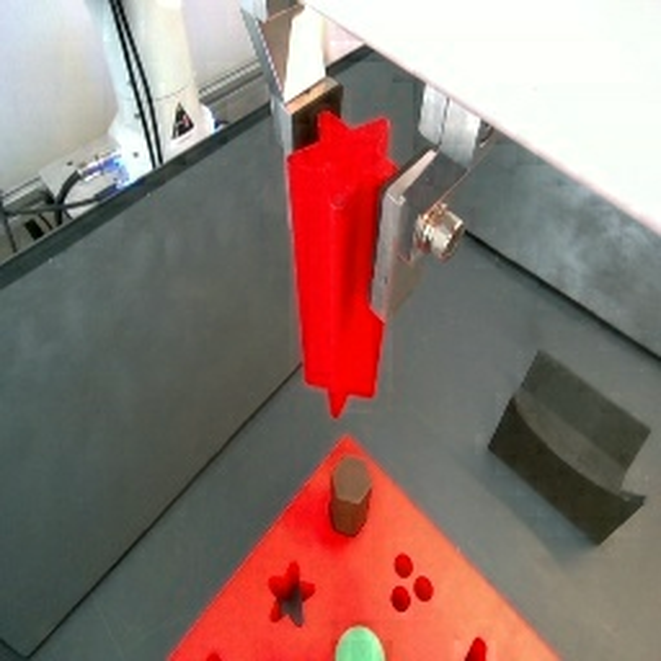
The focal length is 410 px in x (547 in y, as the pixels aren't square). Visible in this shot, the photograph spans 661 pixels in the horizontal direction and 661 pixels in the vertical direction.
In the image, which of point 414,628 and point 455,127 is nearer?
point 455,127

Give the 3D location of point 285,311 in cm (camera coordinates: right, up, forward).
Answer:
(-4.5, 2.0, 48.7)

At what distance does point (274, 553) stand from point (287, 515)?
27 millimetres

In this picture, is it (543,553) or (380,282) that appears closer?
(380,282)

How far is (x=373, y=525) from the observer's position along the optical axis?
355 mm

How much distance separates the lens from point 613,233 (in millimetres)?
523

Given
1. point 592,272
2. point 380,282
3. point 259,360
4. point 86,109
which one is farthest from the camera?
point 86,109

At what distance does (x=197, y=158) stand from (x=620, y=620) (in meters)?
0.533

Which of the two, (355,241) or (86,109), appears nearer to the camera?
(355,241)

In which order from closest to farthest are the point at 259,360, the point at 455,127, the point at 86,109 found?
the point at 455,127 → the point at 259,360 → the point at 86,109

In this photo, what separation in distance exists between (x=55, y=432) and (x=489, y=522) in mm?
416

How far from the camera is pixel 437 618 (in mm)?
317

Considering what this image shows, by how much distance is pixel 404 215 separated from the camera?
11.1 cm

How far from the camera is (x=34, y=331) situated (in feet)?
1.151

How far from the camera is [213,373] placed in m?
0.439

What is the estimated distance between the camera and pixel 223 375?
0.445 meters

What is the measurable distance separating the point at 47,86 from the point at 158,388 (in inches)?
22.22

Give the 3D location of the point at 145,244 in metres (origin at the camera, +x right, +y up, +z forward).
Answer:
(-0.178, 0.068, 0.406)

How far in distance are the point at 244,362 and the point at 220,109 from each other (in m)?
0.639

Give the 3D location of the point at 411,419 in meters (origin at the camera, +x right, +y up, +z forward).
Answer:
(0.102, -0.074, 0.464)

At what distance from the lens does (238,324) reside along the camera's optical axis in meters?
0.456

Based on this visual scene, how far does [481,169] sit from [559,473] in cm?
36.4

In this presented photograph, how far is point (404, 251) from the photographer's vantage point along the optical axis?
11.6 cm
